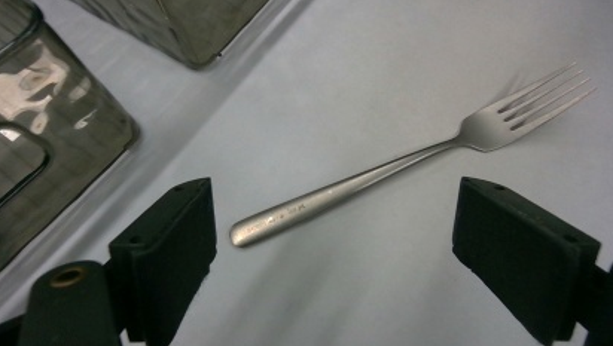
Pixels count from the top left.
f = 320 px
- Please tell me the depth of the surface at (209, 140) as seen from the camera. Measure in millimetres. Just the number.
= 173
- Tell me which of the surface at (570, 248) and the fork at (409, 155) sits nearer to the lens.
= surface at (570, 248)
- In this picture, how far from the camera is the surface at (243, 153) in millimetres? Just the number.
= 171
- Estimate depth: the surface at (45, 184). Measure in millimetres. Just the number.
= 139
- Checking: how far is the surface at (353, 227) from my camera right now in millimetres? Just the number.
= 157
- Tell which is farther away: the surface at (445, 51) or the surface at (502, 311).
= surface at (445, 51)
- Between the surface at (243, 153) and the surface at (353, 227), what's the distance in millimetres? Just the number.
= 69
